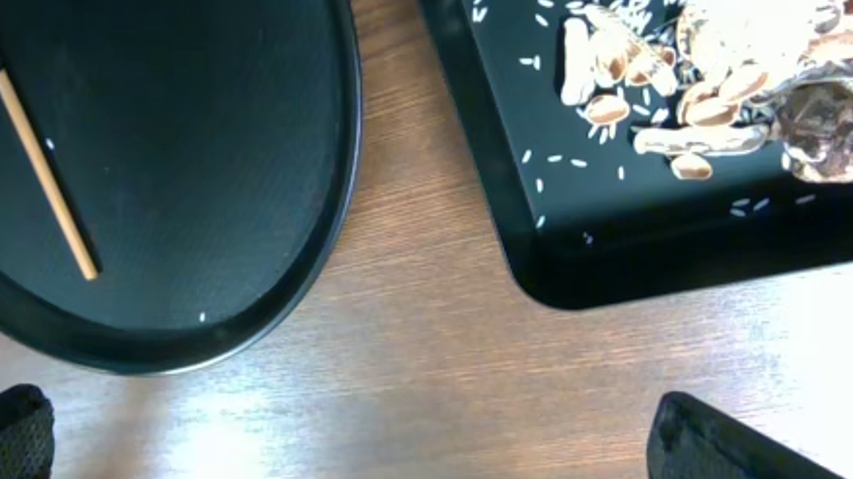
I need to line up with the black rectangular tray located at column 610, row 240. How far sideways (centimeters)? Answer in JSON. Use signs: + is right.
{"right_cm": 12.0}
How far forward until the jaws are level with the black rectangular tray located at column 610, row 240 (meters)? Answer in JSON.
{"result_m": 0.185}
